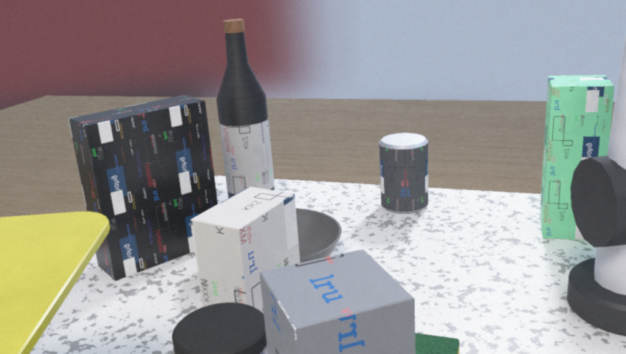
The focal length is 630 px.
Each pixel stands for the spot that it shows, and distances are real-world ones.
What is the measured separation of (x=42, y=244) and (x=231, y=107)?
509 millimetres

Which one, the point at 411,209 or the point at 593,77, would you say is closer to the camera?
the point at 593,77

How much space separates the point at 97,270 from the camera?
2.783ft

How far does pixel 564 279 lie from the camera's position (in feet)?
2.442

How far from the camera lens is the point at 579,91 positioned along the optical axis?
77.5 centimetres

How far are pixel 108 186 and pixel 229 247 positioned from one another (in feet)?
0.906

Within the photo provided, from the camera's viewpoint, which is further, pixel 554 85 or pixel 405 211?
pixel 405 211

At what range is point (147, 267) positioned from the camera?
2.754ft

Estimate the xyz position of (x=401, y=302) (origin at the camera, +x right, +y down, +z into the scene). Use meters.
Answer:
(0.047, 0.066, 0.330)

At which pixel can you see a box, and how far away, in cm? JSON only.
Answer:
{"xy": [571, 144], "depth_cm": 79.9}

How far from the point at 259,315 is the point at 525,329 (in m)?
0.317

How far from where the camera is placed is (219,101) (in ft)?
3.071

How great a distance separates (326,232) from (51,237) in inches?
17.39

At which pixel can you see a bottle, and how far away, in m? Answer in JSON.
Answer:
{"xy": [243, 119], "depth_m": 0.930}

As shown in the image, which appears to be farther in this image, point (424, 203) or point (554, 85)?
point (424, 203)

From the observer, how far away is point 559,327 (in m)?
0.654

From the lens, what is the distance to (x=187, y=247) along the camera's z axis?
873 millimetres

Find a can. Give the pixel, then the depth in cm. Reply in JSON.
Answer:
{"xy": [404, 172], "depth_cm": 93.4}

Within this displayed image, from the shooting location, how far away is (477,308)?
0.698 meters

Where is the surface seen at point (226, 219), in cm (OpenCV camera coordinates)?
(-8.1, 4.0, 58.4)
